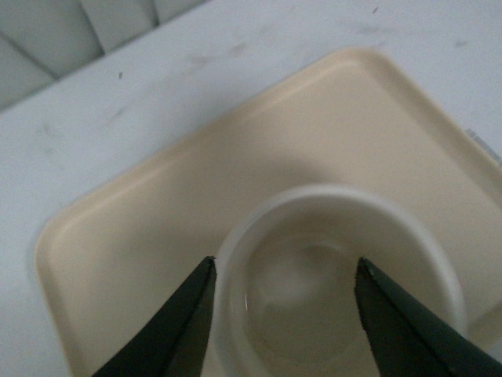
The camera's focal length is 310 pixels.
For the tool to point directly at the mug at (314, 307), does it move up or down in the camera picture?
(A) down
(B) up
A
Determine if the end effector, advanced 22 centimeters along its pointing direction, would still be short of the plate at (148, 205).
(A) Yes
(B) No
B
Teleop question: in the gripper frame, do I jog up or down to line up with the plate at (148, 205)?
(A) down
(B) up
A
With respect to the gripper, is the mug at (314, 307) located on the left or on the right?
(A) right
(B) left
A
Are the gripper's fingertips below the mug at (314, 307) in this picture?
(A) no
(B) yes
A
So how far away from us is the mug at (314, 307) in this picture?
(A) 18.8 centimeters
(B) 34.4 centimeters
A
